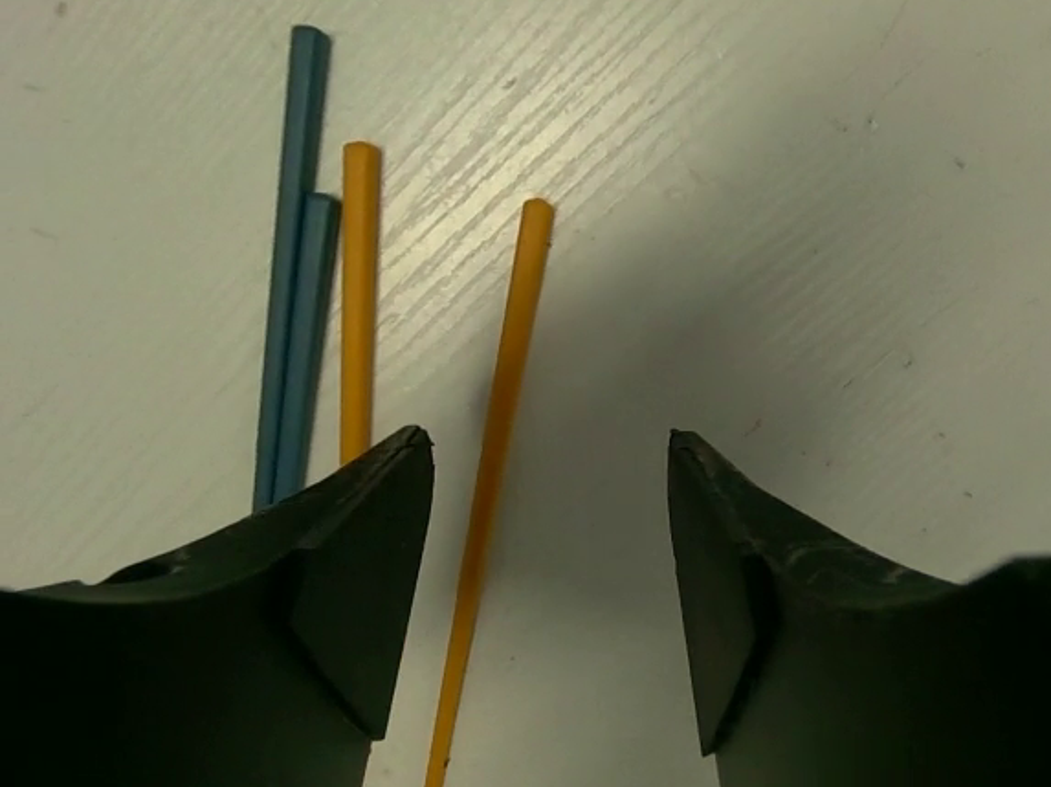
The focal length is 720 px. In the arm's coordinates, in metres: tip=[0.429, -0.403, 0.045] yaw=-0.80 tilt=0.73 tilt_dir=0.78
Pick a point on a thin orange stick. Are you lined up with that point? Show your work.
Thin orange stick: pixel (536, 228)
Going straight down, the gripper lands at: (553, 413)
Gap right in the picture ≈ -0.004 m
Gap up in the picture ≈ 0.044 m
Picture right, in the arm's axes = (cos(yaw), sin(yaw)) = (cos(-0.80), sin(-0.80)) = (0.697, -0.717)
Picture up, in the arm's axes = (-sin(yaw), cos(yaw)) = (0.717, 0.697)
Move = gap right × picture right + gap up × picture up = -0.004 × (0.697, -0.717) + 0.044 × (0.717, 0.697) = (0.029, 0.034) m
Target = tip + move = (0.429, -0.403) + (0.029, 0.034) = (0.458, -0.369) m
Length of the move = √(0.029² + 0.034²) = 0.045 m
Lined up (within 0.02 m)? 0.045 ≥ 0.02, so no
